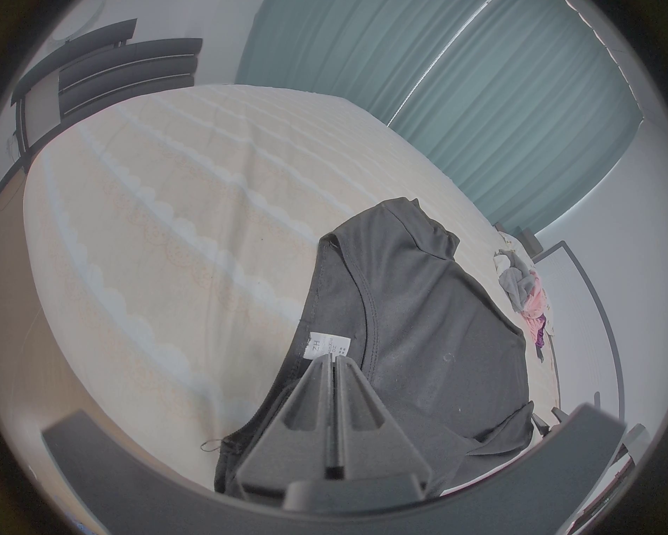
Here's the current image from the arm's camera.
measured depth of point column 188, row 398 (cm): 7.5
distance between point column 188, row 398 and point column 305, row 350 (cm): 8.3
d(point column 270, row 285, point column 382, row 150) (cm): 55.5
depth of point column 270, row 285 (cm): 13.7
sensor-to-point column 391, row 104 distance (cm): 106.4
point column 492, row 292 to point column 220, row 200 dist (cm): 56.9
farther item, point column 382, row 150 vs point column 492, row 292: point column 382, row 150
